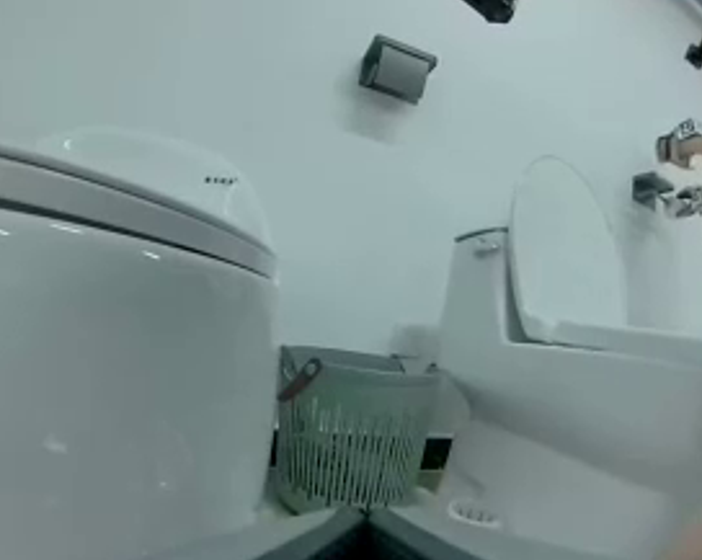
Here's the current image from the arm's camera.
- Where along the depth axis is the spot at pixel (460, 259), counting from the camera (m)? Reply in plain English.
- I'd estimate 0.821 m.
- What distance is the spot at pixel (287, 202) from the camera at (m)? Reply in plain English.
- It's roughly 0.954 m from the lens.
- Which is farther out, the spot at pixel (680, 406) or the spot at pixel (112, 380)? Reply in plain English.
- That would be the spot at pixel (680, 406).
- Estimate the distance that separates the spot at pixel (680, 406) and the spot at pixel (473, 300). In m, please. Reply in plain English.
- It comes to 0.430 m.
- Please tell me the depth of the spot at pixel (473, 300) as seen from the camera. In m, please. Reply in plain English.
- That's 0.753 m.
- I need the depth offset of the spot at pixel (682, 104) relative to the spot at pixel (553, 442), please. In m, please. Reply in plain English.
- Roughly 0.926 m.
